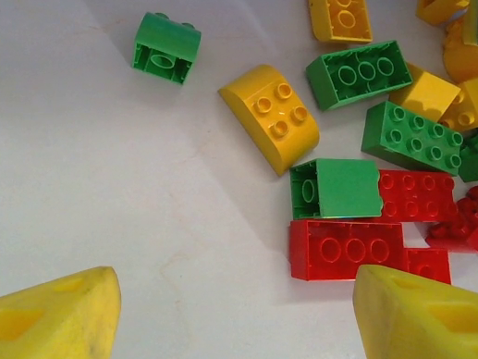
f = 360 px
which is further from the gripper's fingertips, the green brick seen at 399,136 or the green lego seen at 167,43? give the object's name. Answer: the green brick
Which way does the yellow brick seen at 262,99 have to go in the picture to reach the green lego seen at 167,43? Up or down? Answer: up
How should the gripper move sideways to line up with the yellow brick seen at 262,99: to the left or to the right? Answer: right
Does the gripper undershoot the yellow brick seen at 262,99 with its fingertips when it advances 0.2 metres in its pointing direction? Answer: no
